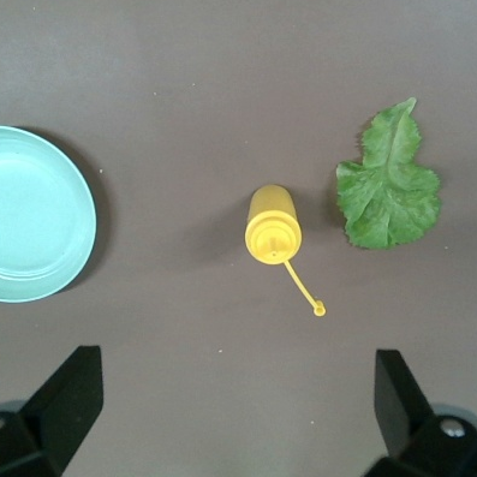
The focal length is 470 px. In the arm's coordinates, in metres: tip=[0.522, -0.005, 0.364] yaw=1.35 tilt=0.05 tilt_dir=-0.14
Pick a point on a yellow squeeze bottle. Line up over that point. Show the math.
Yellow squeeze bottle: pixel (274, 233)
Spot straight below the gripper: (256, 211)
Gap right in the image ≈ 0.014 m
Gap up in the image ≈ -0.012 m
Image right, in the arm's axes = (cos(yaw), sin(yaw)) = (cos(1.35), sin(1.35)) = (0.219, 0.976)
Image up, in the arm's axes = (-sin(yaw), cos(yaw)) = (-0.976, 0.219)
Move = gap right · image right + gap up · image up = 0.014 · (0.219, 0.976) + (-0.012) · (-0.976, 0.219) = (0.015, 0.011) m
Goal = tip + move = (0.522, -0.005) + (0.015, 0.011) = (0.537, 0.006) m
Distance to move = √(0.015² + 0.011²) = 0.019 m
Lined up to begin with (within 0.02 m)? 0.019 < 0.02, so yes
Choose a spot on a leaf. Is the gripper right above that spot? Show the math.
Leaf: pixel (388, 203)
Spot straight below the gripper: (256, 211)
Gap right in the image ≈ 0.144 m
Gap up in the image ≈ -0.018 m
Image right, in the arm's axes = (cos(yaw), sin(yaw)) = (cos(1.35), sin(1.35)) = (0.219, 0.976)
Image up, in the arm's axes = (-sin(yaw), cos(yaw)) = (-0.976, 0.219)
Move = gap right · image right + gap up · image up = 0.144 · (0.219, 0.976) + (-0.018) · (-0.976, 0.219) = (0.049, 0.137) m
Goal = tip + move = (0.522, -0.005) + (0.049, 0.137) = (0.571, 0.132) m
Distance to move = √(0.049² + 0.137²) = 0.145 m
Lined up (within 0.02 m)? 0.145 ≥ 0.02, so no
